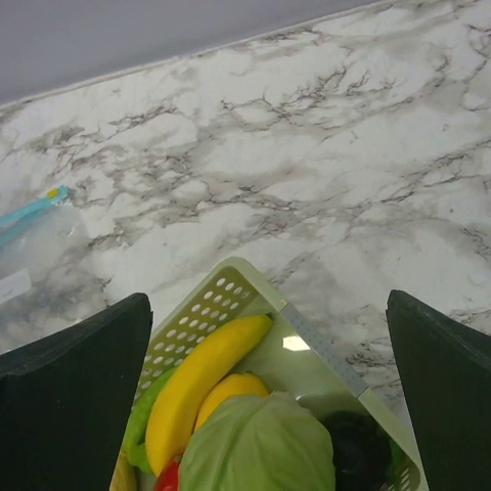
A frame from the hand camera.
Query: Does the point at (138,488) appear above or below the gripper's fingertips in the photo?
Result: below
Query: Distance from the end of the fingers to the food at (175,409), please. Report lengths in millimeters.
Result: 205 mm
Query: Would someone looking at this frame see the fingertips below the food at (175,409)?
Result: no
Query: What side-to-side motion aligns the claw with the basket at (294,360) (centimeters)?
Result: right 1.6 cm
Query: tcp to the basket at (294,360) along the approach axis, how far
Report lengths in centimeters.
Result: 7.3 cm
